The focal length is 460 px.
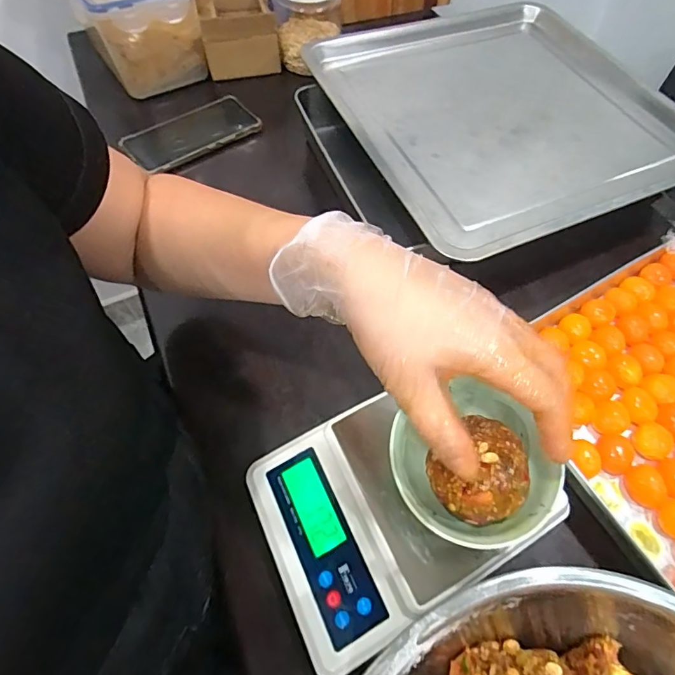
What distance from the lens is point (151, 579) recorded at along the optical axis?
313 millimetres

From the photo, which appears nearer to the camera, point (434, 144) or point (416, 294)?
point (416, 294)

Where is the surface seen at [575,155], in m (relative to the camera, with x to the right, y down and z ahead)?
(0.273, -0.208, 0.487)

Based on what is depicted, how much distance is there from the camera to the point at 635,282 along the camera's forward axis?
1.523 ft

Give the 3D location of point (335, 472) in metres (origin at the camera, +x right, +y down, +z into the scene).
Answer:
(0.001, 0.100, 0.368)

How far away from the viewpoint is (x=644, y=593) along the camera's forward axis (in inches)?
10.27

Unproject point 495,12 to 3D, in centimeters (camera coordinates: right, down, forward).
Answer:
(24.2, -49.9, 64.0)

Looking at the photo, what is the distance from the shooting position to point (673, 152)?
494mm

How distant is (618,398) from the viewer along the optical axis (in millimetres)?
411

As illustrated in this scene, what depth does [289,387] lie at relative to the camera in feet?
1.44

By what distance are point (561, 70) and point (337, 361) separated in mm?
514

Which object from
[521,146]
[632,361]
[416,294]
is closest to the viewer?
[416,294]

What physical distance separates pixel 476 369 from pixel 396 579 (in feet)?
0.58

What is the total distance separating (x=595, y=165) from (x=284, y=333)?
1.267ft

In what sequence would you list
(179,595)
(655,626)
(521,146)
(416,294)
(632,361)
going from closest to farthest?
(416,294) → (655,626) → (179,595) → (632,361) → (521,146)

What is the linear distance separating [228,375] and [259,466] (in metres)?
0.10

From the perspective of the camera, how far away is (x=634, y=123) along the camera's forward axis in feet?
1.70

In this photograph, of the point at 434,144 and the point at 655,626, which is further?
the point at 434,144

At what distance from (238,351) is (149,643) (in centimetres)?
22.2

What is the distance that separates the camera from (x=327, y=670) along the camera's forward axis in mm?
324

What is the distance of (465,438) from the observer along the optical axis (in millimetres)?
243

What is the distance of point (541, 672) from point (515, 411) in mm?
150

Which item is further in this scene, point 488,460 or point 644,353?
point 644,353
